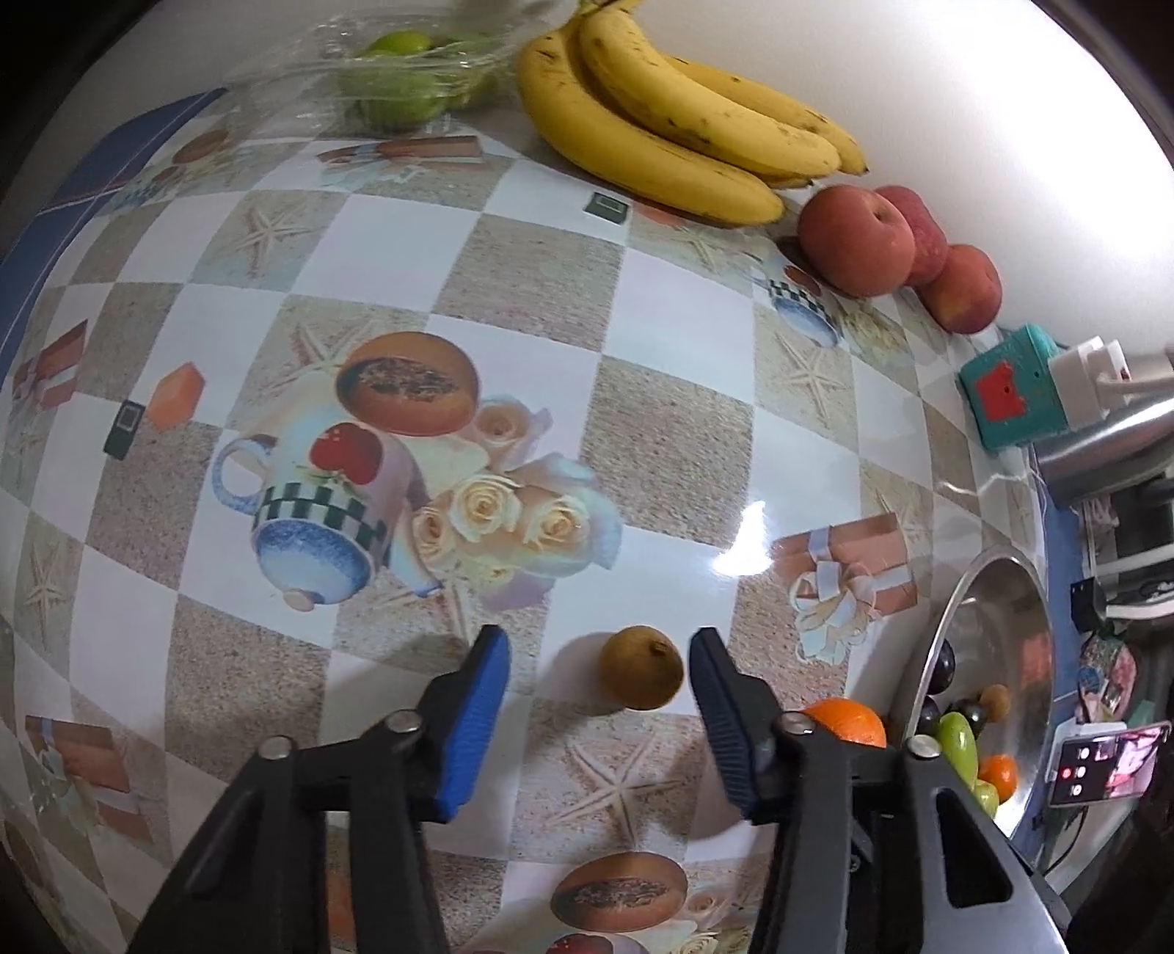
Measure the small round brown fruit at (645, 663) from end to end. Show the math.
Actual size ≈ 2.3 cm
Opposite edges: (613, 696), (669, 640)
Size in the image = √((669 - 613)² + (696 - 640)²) = 79 px
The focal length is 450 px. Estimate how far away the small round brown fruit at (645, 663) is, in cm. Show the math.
Distance = focal length × actual size / size in the image = 450 × 2.3 / 79 = 13.1 cm
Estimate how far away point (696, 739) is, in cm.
14.4
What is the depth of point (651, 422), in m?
0.162
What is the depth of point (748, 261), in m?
0.199
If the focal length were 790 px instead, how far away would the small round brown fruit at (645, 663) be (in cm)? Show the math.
Distance = focal length × actual size / size in the image = 790 × 2.3 / 79 = 23.0 cm
